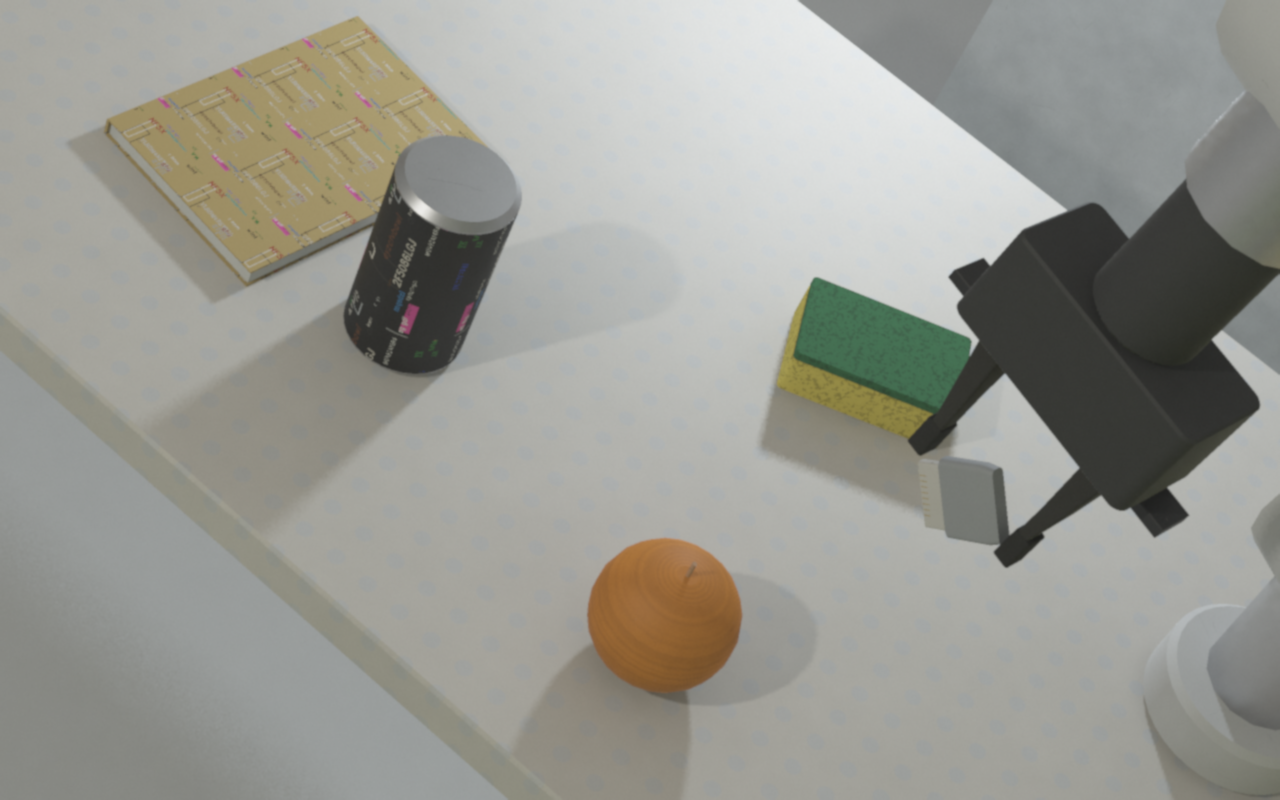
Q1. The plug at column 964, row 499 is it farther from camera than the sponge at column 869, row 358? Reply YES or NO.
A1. NO

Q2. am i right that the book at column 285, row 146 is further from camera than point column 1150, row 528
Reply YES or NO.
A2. YES

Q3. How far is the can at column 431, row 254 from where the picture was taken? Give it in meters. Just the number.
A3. 1.27

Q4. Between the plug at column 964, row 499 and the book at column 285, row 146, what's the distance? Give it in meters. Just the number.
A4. 0.52

